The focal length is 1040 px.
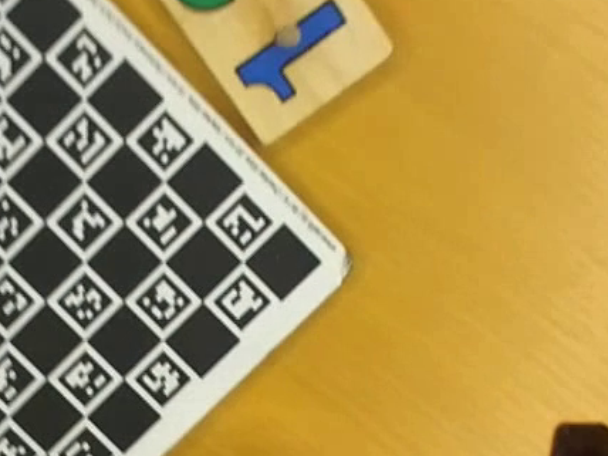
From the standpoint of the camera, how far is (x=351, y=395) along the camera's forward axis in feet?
1.29

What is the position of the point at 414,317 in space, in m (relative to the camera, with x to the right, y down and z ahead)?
(0.038, 0.033, 0.393)

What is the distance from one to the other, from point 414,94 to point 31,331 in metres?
0.16

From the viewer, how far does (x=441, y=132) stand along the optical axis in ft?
1.26

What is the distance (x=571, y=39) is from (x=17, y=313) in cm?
21.1

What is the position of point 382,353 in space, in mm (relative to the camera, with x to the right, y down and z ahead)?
(28, 46, 393)

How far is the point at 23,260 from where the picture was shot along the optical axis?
0.36 m

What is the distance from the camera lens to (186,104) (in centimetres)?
36.6

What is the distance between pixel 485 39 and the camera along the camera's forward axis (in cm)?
38.3

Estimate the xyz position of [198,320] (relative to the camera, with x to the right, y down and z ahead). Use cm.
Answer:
(-3.8, 3.3, 37.2)

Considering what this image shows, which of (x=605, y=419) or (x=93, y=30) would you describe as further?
(x=605, y=419)

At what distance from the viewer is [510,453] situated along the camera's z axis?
404 millimetres

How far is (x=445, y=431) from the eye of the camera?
0.40 m

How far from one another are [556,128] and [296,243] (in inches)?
3.78

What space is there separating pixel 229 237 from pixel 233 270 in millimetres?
12

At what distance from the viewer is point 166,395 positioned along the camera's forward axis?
1.222 ft

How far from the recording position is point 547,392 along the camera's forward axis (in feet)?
1.32

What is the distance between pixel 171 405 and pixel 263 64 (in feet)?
0.41

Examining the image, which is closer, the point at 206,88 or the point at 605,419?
the point at 206,88

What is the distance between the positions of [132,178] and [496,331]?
5.60 inches
